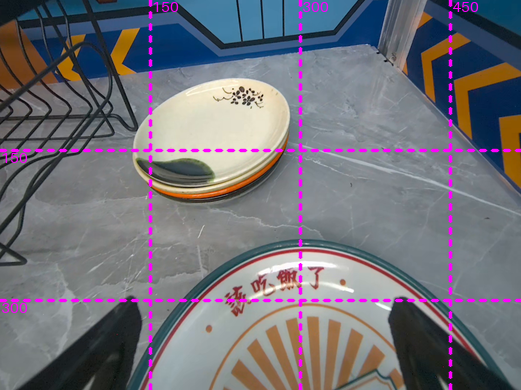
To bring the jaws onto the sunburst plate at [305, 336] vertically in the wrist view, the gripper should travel 5 cm down.
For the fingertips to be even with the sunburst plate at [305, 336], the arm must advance 2 cm.
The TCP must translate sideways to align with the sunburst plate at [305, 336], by 2 cm right.
